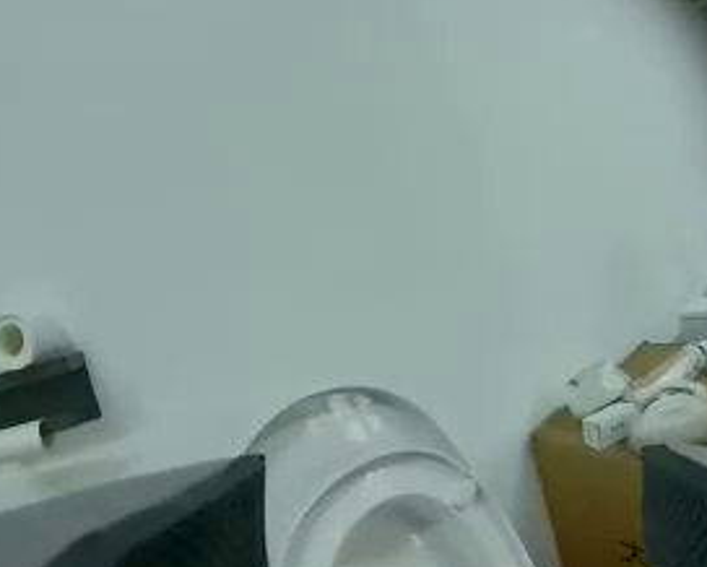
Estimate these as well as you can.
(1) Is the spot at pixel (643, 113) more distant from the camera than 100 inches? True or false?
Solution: false
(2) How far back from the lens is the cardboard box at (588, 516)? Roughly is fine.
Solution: Depth: 26 inches.
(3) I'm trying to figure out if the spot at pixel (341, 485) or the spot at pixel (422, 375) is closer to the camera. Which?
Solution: Looks like the spot at pixel (341, 485).
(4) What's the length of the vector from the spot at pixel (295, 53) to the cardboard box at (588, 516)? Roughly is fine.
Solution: Roughly 45 inches.
